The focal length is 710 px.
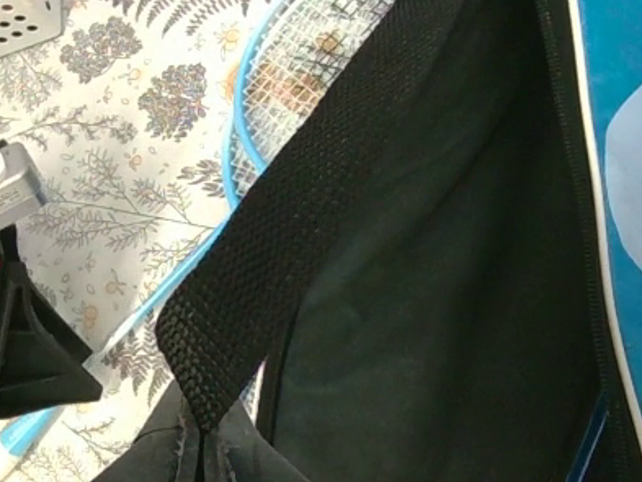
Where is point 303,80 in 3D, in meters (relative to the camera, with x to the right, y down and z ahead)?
(-0.014, -0.109, 0.500)

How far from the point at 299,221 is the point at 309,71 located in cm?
39.0

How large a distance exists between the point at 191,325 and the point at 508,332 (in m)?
0.322

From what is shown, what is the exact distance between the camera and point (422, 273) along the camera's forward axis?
0.416 m

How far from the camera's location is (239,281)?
0.391 ft

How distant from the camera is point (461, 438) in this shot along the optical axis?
402mm

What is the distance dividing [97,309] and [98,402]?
0.067m

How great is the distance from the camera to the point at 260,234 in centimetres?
12.5

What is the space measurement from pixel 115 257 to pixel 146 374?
0.300ft

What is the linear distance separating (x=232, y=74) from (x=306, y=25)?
6.1 cm

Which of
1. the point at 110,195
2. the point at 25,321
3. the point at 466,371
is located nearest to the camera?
the point at 25,321

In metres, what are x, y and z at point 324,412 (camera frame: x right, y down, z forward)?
(0.001, 0.099, 0.408)

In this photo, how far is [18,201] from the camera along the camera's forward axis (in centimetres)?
35.2

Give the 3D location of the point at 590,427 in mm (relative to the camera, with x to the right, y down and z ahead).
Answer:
(141, 99, 392)

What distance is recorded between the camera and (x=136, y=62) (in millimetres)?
542

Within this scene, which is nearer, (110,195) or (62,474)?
(62,474)

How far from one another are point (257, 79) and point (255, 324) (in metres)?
0.414

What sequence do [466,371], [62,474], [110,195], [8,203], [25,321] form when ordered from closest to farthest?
[8,203]
[25,321]
[466,371]
[62,474]
[110,195]

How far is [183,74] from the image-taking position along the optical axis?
527 millimetres

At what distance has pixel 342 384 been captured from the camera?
0.410 m

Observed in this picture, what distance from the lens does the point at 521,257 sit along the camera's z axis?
1.348ft

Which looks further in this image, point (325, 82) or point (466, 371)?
point (325, 82)

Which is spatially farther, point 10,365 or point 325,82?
point 325,82
